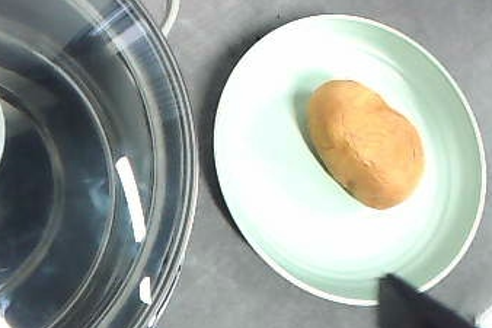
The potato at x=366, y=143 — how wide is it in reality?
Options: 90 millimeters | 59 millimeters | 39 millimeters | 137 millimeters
59 millimeters
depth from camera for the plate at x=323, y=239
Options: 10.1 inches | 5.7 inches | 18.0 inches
18.0 inches
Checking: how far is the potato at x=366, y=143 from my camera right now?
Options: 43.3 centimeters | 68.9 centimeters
43.3 centimeters
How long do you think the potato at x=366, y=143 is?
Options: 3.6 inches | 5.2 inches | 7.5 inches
3.6 inches
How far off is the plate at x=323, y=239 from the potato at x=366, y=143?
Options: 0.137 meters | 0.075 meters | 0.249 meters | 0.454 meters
0.075 meters
